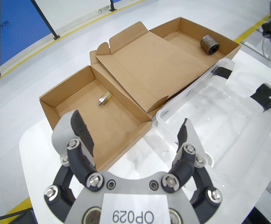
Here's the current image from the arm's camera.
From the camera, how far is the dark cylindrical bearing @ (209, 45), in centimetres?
Around 39.9 cm.
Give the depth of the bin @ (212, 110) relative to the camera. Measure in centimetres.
31.8 cm.
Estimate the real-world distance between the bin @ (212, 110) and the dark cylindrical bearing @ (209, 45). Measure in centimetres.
Roughly 29.4 cm.
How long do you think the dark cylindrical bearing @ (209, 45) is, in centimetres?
My estimate is 8.4 cm.
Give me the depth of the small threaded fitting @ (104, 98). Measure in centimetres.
It's about 35.3 cm away.
